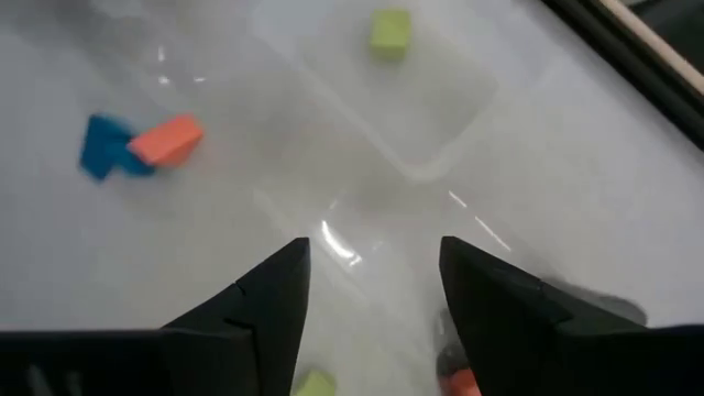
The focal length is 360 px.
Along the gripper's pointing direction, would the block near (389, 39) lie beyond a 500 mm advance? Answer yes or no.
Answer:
No
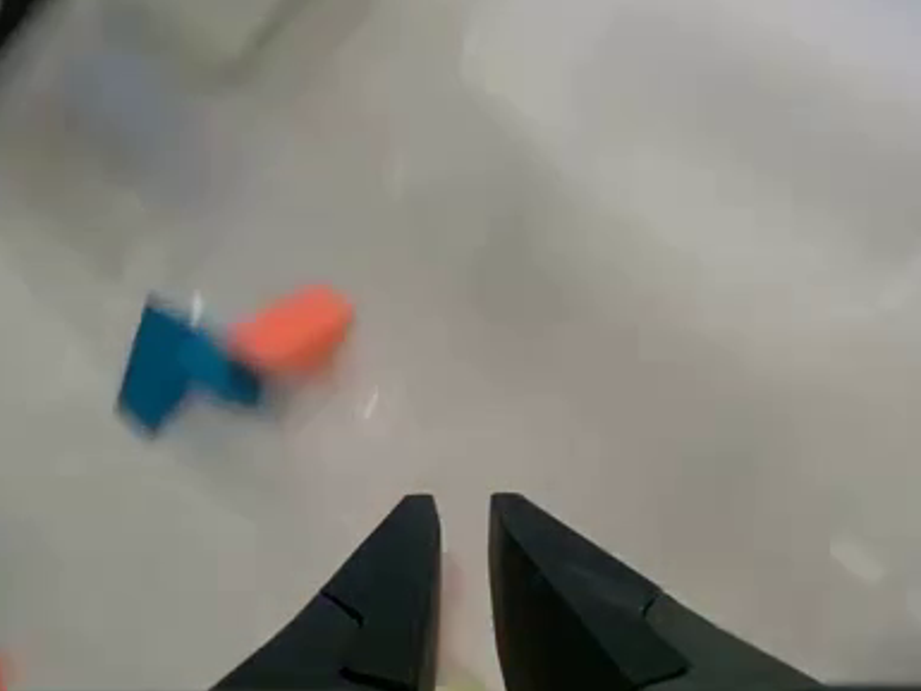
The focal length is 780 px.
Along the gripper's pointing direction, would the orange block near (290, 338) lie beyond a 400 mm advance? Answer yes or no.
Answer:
No
